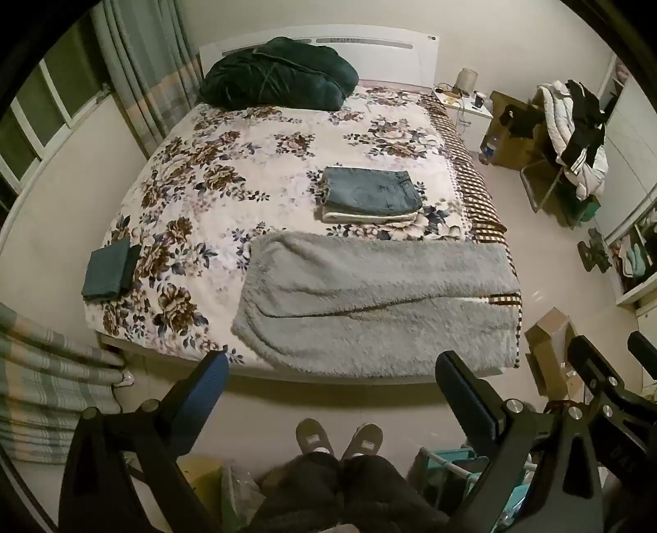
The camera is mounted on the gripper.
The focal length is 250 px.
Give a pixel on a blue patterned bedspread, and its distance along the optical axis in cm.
Blue patterned bedspread not visible

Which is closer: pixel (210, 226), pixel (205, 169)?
pixel (210, 226)

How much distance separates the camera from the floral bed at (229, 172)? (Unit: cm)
104.2

